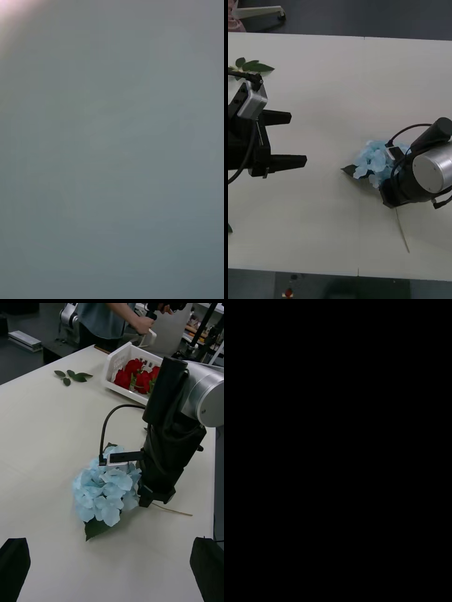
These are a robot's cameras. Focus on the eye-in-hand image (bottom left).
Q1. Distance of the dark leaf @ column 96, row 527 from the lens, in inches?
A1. 13.4 inches

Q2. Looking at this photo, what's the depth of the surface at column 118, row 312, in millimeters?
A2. 895 millimeters

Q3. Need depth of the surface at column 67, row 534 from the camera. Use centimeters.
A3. 34.7 centimeters

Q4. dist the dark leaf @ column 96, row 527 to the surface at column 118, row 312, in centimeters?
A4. 100.5 centimeters

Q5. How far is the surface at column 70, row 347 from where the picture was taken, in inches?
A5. 89.9 inches

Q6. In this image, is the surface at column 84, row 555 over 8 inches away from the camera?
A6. yes

